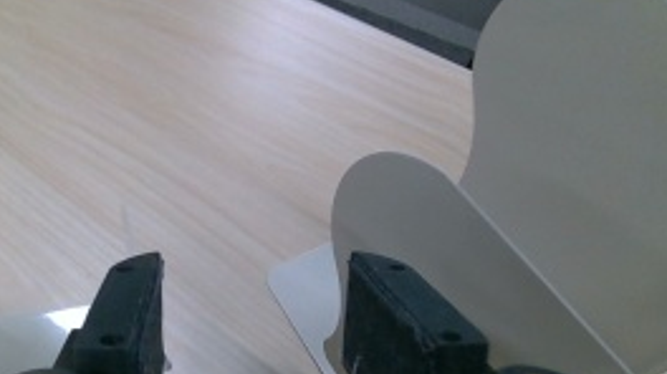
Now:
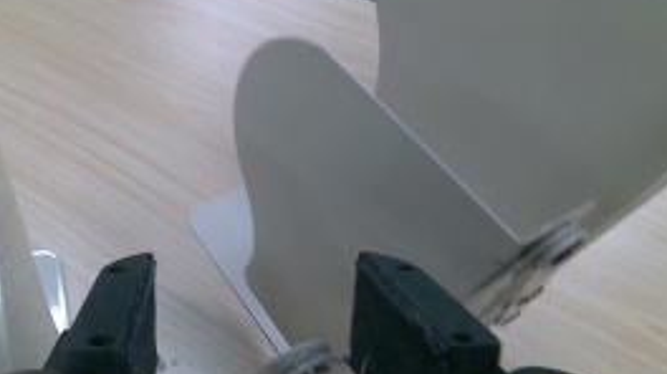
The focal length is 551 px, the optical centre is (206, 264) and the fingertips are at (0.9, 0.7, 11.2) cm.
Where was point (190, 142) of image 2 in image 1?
[270, 199]
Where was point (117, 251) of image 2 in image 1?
[200, 306]
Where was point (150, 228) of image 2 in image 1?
[229, 284]
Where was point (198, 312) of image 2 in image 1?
[272, 372]
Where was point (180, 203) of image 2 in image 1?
[259, 260]
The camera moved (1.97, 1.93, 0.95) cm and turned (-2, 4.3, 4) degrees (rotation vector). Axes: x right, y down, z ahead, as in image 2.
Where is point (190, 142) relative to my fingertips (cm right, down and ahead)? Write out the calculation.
Match in image 1: (270, 199)
Lens distortion: small
Without the rotation = (270, 199) rotated by (2, -4.3, -4) degrees = (223, 177)
Parallax in y = 177 - 142 = 35 px
Pixels from centre = 177 - 264 = -87 px
Depth = (focal length · move down - pixels from centre · move ahead) / parallax = (551 · 1.93 - (-87) · 0.95) / 35 = (1063.43 - (-82.65)) / 35 = 1146.08 / 35 = 32.7 cm
Right of the camera = (x - centre x) · depth / focal length = (190 - 206) · 32.7 / 551 = -0.9 cm
Down from the camera = (y - centre y) · depth / focal length = (142 - 264) · 32.7 / 551 = -7.2 cm
Offset = (right, down, depth) - fingertips = (-0.9, -7.2, 32.7) - (0.9, 0.7, 11.2) = (-1.8, -7.9, 21.5) cm
Would closing now pinch that exact spot? no
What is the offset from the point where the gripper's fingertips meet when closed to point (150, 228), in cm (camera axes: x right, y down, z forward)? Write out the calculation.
Match in image 1: (229, 284)
Lens distortion: small
Without the rotation = (229, 284) rotated by (2, -4.3, -4) degrees = (188, 265)
Parallax in x = 188 - 150 = 38 px
Pixels from centre = 188 - 206 = -18 px
Depth = (focal length · move right - pixels from centre · move ahead) / parallax = (551 · 1.97 - (-18) · 0.95) / 38 = (1085.47 - (-17.1)) / 38 = 1102.57 / 38 = 29.0 cm
Right of the camera = (x - centre x) · depth / focal length = (150 - 206) · 29.0 / 551 = -2.9 cm
Down from the camera = (y - centre y) · depth / focal length = (228 - 264) · 29.0 / 551 = -1.9 cm
Offset = (right, down, depth) - fingertips = (-2.9, -1.9, 29.0) - (0.9, 0.7, 11.2) = (-3.8, -2.6, 17.8) cm
Would closing now pinch that exact spot? no
